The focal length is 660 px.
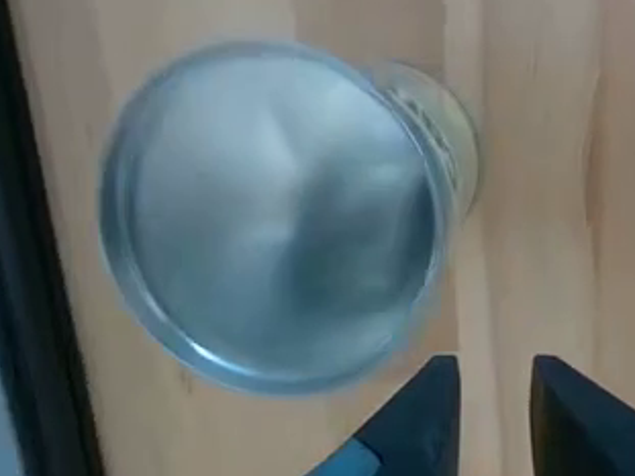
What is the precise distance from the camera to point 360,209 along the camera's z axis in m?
0.12

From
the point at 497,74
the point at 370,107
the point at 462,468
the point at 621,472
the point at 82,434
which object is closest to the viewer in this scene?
the point at 621,472

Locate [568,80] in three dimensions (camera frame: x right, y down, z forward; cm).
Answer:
(7.6, -4.8, 19.3)

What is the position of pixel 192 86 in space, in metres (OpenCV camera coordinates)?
(-0.021, -0.027, 0.124)

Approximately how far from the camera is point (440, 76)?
206 millimetres

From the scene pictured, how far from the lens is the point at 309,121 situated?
0.388 feet

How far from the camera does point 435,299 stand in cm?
22.2

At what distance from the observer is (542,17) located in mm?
192

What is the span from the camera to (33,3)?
243mm

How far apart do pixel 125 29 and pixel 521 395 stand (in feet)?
0.60

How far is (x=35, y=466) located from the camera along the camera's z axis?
0.27 m

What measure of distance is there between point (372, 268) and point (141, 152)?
4.7 centimetres

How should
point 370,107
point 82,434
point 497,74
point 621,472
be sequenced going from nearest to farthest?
point 621,472
point 370,107
point 497,74
point 82,434

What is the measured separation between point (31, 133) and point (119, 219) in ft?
0.46

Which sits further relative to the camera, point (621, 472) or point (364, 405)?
point (364, 405)

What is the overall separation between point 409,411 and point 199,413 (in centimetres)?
19.9

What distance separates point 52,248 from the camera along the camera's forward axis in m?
0.26

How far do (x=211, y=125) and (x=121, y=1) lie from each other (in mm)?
131

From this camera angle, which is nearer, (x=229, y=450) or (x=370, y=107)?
(x=370, y=107)

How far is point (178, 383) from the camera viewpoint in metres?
0.26

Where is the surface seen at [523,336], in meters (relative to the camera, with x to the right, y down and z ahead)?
(0.070, 0.033, 0.216)

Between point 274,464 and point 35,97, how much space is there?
0.521ft
